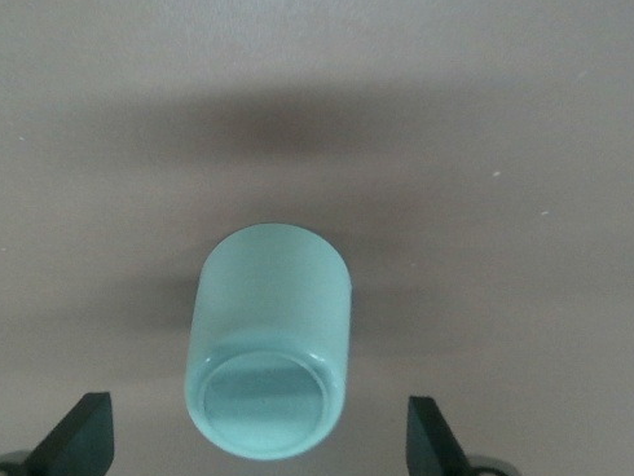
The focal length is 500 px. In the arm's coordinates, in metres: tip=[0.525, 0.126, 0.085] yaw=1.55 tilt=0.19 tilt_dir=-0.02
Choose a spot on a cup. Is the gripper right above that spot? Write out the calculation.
Cup: at (269, 340)
Going straight down, the gripper lands at: (266, 396)
Error right in the image ≈ 0.002 m
Error up in the image ≈ 0.020 m
Image right, in the arm's axes = (cos(yaw), sin(yaw)) = (cos(1.55), sin(1.55)) = (0.021, 1.000)
Image up, in the arm's axes = (-sin(yaw), cos(yaw)) = (-1.000, 0.021)
Move = error right × image right + error up × image up = 0.002 × (0.021, 1.000) + 0.020 × (-1.000, 0.021) = (-0.020, 0.002) m
Goal = tip + move = (0.525, 0.126) + (-0.020, 0.002) = (0.505, 0.128) m
Distance to move = √((-0.020)² + 0.002²) = 0.02010 m
Lined up (within 0.02 m)? 0.02010 ≥ 0.02, so no
